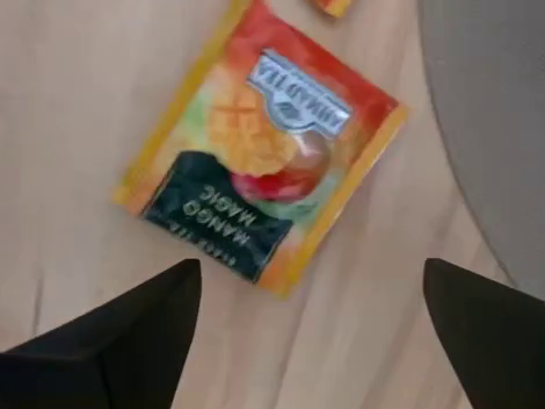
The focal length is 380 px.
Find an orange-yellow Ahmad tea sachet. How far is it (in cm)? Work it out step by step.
Location: (274, 133)
Edges: (199, 247), (325, 51)
Apparent size = sqrt((325 - 199)**2 + (247 - 51)**2) = 233 px
True size ~ 7.2 cm
Distance = focal length * true size / apparent size = 380 * 7.2 / 233 = 11.7 cm
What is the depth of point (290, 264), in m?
0.126
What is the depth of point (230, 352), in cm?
13.1
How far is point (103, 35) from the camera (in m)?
0.110
